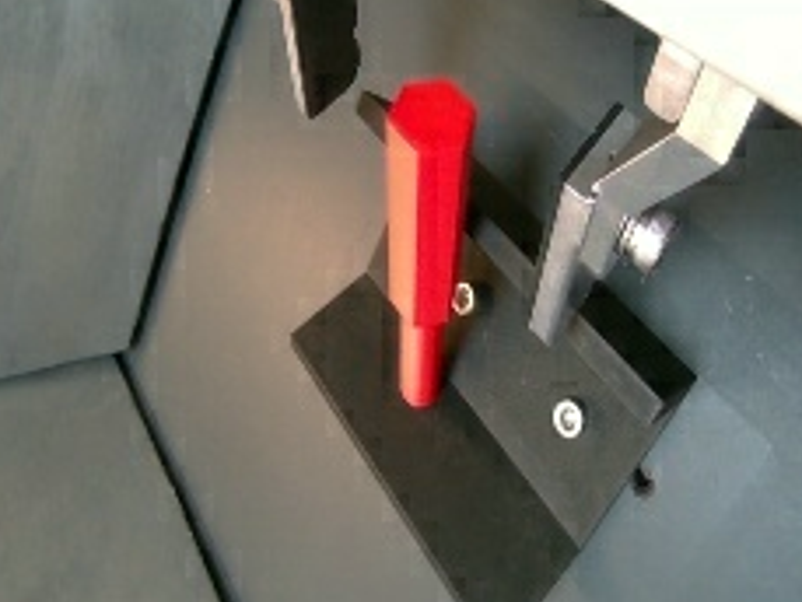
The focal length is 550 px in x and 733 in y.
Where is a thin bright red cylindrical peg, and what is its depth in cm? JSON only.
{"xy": [429, 131], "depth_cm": 13.1}
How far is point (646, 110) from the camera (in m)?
0.178
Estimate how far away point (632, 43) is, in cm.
18.1
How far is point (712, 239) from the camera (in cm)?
16.7
